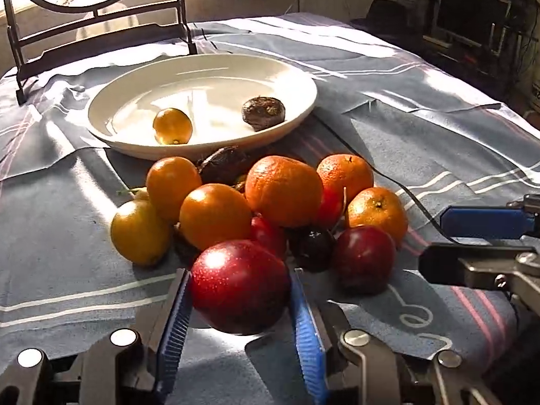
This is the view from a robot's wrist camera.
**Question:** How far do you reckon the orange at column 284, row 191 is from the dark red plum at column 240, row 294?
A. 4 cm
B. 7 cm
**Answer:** B

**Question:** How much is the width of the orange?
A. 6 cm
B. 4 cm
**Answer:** B

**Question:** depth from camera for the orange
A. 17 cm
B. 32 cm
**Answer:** A

